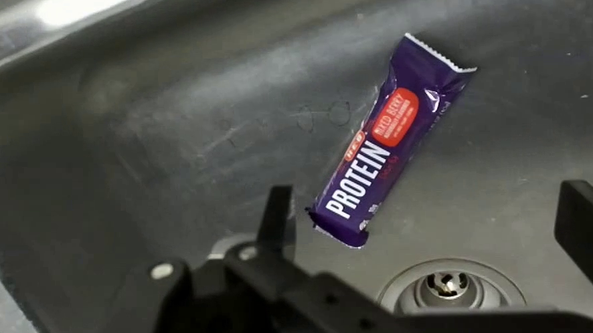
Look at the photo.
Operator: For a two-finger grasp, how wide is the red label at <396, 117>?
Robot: Approximately 20 millimeters.
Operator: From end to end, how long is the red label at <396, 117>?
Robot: Around 36 millimeters long.
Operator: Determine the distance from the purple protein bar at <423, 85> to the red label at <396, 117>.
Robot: ~25 millimeters
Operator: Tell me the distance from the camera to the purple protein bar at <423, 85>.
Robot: Depth: 288 millimeters.
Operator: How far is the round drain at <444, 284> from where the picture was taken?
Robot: The round drain at <444, 284> sits about 363 millimeters away.
